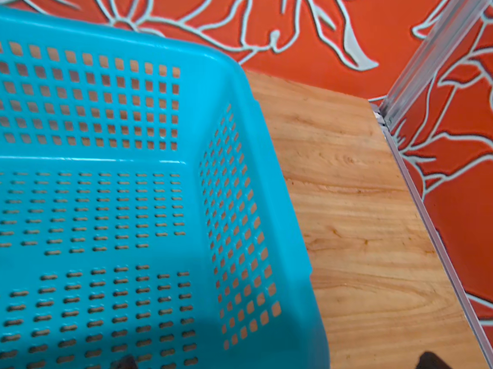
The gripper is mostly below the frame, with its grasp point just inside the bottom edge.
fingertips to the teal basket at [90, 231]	8.2 in
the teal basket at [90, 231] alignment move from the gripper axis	left by 5.9 in; down by 1.4 in
